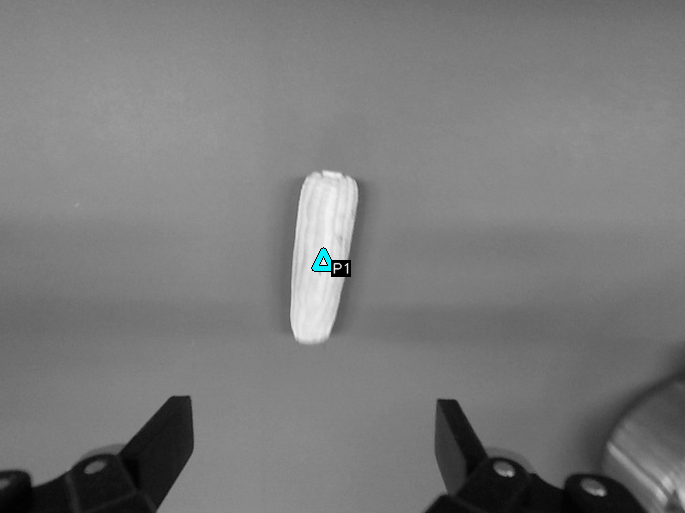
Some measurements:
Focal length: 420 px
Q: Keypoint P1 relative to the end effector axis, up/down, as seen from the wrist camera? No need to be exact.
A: up 4 centimeters
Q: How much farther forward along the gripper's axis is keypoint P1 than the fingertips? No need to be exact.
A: 20 centimeters
